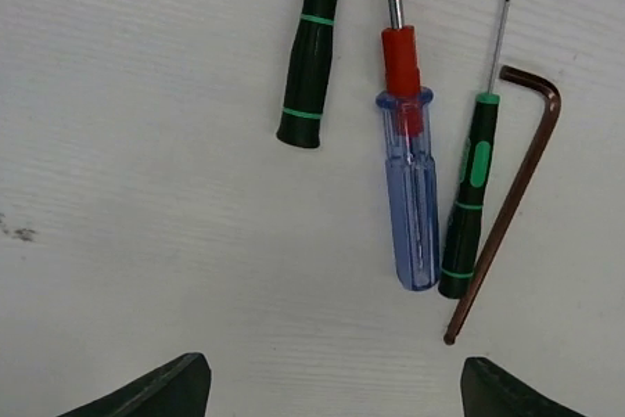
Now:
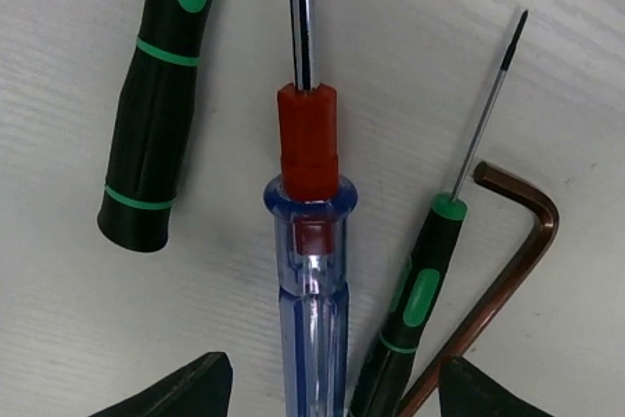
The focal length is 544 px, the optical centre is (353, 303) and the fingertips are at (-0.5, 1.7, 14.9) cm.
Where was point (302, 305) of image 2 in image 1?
[405, 173]
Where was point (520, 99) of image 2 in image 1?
[520, 19]
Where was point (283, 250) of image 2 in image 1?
[390, 135]
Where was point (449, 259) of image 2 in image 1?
[494, 134]
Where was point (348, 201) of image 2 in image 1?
[428, 96]
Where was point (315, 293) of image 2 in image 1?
[413, 163]
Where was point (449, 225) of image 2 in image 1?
[490, 108]
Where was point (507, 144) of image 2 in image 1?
[518, 51]
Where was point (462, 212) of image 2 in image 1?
[496, 99]
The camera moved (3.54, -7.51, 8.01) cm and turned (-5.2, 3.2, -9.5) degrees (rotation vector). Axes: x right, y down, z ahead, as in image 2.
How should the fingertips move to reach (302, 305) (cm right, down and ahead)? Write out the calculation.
Match in image 1: (405, 173)
Lens distortion: small
With the camera's turn undone = (405, 173) rotated by (5.2, -3.2, 9.5) degrees = (401, 129)
Shift in y = 129 − 305 = -176 px
Pixels from centre = 129 − 303 = -174 px
Depth = (focal length × move down − pixels from centre × move ahead) ÷ shift = (544 × (-7.51) − (-174) × 8.01) ÷ (-176) = (-4085.44 − (-1393.74)) ÷ (-176) = -2691.7 ÷ (-176) = 15.3 cm
Right of the camera = (x − centre x) × depth ÷ focal length = (302 − 353) × 15.3 ÷ 544 = -1.4 cm
Down from the camera = (y − centre y) × depth ÷ focal length = (305 − 303) × 15.3 ÷ 544 = 0.1 cm
Offset = (right, down, depth) − fingertips = (-1.4, 0.1, 15.3) − (-0.5, 1.7, 14.9) = (-0.9, -1.6, 0.4) cm
Is that point where the fingertips would close? maybe
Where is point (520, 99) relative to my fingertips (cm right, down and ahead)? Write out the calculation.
Match in image 1: (520, 19)
Lens distortion: small
With the camera's turn undone = (520, 19) rotated by (5.2, -3.2, 9.5) degrees = (545, -10)
Shift in y = -10 − 99 = -109 px
Pixels from centre = -10 − 303 = -313 px
Depth = (focal length × move down − pixels from centre × move ahead) ÷ shift = (544 × (-7.51) − (-313) × 8.01) ÷ (-109) = (-4085.44 − (-2507.13)) ÷ (-109) = -1578.31 ÷ (-109) = 14.5 cm
Right of the camera = (x − centre x) × depth ÷ focal length = (520 − 353) × 14.5 ÷ 544 = 4.5 cm
Down from the camera = (y − centre y) × depth ÷ focal length = (99 − 303) × 14.5 ÷ 544 = -5.4 cm
Offset = (right, down, depth) − fingertips = (4.5, -5.4, 14.5) − (-0.5, 1.7, 14.9) = (5.0, -7.1, -0.4) cm
Is that point where the fingertips would close? no
